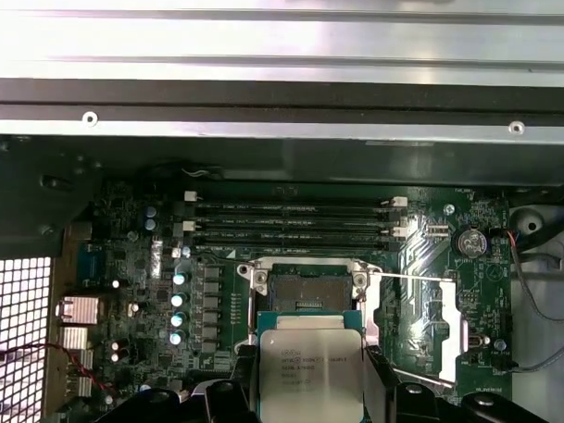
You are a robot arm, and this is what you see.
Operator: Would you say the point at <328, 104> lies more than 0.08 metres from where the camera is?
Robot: yes
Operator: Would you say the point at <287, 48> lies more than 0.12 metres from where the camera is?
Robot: yes
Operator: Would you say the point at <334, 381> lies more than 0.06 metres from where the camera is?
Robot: yes
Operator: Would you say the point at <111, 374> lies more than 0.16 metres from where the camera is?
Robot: yes
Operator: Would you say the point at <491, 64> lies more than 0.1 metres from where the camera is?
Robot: yes
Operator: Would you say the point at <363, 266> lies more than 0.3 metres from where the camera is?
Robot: no
